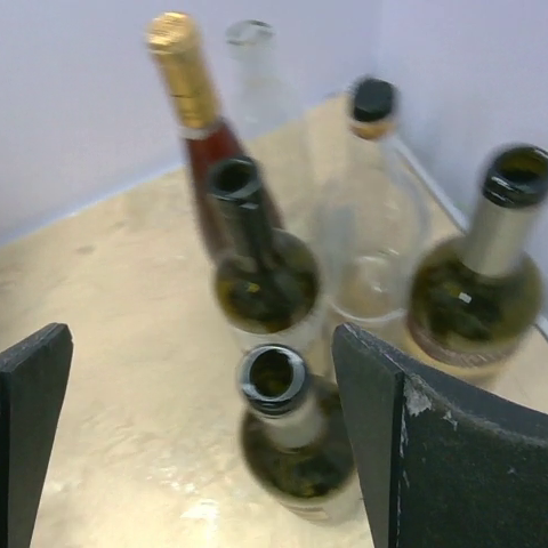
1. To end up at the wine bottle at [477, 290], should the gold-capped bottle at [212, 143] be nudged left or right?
right
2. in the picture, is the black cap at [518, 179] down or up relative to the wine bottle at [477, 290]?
up
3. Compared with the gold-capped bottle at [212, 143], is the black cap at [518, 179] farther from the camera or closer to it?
closer
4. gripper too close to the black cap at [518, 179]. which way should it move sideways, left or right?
left
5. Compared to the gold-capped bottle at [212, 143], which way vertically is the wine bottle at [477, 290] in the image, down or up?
down
